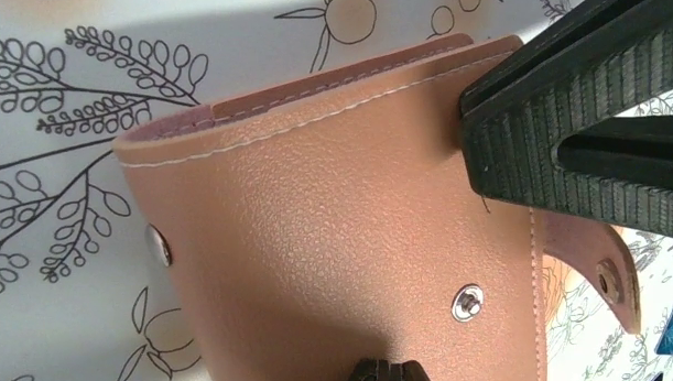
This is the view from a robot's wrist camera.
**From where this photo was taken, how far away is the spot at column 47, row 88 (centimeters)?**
~7.0 cm

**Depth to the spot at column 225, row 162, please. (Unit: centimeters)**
~6.6 cm

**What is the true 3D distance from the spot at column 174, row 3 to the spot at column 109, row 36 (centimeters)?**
~1.1 cm

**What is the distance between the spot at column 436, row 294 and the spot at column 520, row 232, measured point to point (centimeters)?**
~2.5 cm

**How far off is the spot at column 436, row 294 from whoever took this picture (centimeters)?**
~9.4 cm

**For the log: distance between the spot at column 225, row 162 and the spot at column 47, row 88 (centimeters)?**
~2.7 cm

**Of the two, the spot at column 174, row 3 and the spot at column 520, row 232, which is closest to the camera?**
The spot at column 174, row 3

